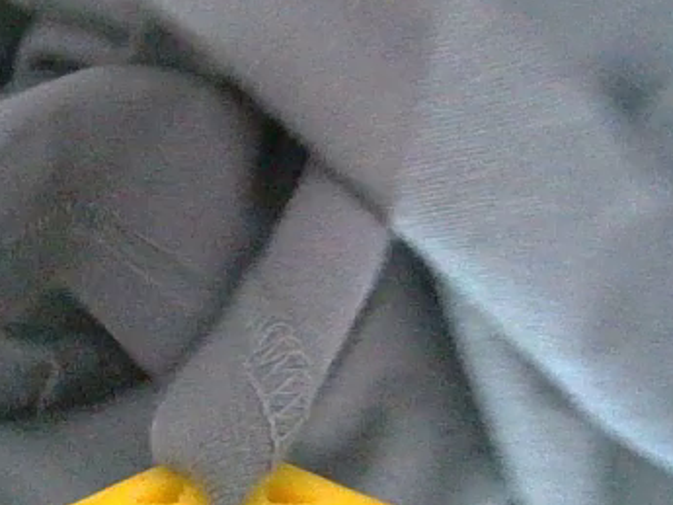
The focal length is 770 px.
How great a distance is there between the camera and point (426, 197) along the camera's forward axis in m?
0.12

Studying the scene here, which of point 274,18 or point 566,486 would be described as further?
point 566,486

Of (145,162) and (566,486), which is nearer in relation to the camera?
(145,162)

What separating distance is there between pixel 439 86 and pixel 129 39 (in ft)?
0.17

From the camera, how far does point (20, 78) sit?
0.13 m

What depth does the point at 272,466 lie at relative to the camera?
0.09m

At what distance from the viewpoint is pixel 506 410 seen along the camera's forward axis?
0.16 metres

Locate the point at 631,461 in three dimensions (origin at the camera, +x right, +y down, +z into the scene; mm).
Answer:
(59, 42, 168)

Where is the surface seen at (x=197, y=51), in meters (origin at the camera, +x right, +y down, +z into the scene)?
(-0.022, -0.033, 0.121)

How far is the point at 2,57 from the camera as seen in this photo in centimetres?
12.7

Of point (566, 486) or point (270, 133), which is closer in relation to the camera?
point (270, 133)

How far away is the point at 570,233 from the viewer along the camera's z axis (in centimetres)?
13.5

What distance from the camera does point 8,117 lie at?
0.358ft

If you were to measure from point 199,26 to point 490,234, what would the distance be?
0.187ft

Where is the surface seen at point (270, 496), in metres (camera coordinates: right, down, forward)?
(-0.007, 0.026, 0.082)

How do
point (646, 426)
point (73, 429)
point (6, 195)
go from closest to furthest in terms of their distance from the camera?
point (6, 195)
point (73, 429)
point (646, 426)

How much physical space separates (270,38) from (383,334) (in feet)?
0.21

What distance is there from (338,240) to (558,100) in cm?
4.5

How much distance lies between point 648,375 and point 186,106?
0.321 feet

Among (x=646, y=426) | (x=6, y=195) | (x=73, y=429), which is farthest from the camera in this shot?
(x=646, y=426)

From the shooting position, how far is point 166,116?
0.12 meters

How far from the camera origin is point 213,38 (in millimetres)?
114
